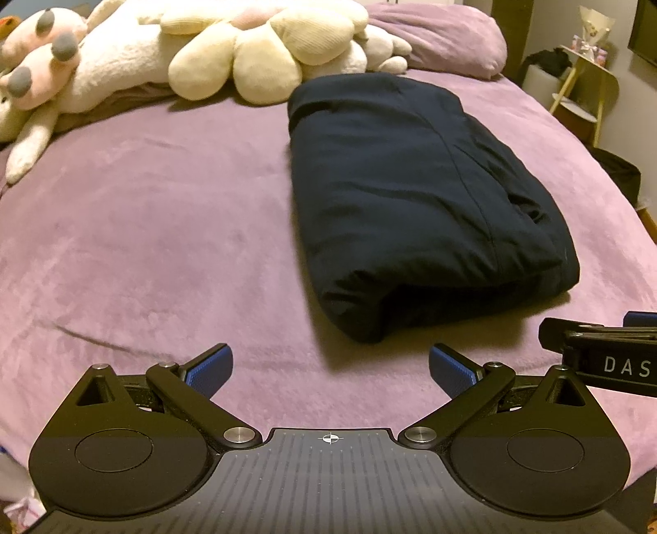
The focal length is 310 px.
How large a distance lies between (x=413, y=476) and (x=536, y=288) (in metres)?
0.279

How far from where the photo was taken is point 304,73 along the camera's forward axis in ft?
1.885

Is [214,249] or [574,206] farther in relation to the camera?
[574,206]

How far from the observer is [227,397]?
8.95 inches

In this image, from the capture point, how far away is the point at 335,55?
540mm

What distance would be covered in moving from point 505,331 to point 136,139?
0.740m

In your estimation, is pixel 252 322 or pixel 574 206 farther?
pixel 574 206

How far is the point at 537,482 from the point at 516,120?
2.558ft

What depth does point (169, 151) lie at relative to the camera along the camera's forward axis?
0.473m

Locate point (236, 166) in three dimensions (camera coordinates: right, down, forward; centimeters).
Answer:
(-14.4, -16.3, 42.9)

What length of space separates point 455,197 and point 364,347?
0.148 metres

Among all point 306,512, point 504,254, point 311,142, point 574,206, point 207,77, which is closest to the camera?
point 306,512

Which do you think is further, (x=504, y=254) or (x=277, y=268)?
(x=277, y=268)

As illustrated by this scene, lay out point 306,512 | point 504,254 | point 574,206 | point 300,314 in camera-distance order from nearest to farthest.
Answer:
point 306,512 < point 504,254 < point 300,314 < point 574,206

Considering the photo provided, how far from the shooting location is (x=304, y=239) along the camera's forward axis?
0.875ft

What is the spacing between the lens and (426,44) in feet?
2.254

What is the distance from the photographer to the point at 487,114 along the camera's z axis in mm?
573

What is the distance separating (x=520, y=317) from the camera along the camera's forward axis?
0.884ft

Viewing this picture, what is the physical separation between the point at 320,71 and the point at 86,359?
67.4cm

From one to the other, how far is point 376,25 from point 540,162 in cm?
63.8

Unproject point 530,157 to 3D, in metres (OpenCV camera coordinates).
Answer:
(0.383, -0.225, 0.468)

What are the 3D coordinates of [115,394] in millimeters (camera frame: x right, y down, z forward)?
(-62, 34, 66)

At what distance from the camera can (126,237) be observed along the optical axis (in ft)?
1.102
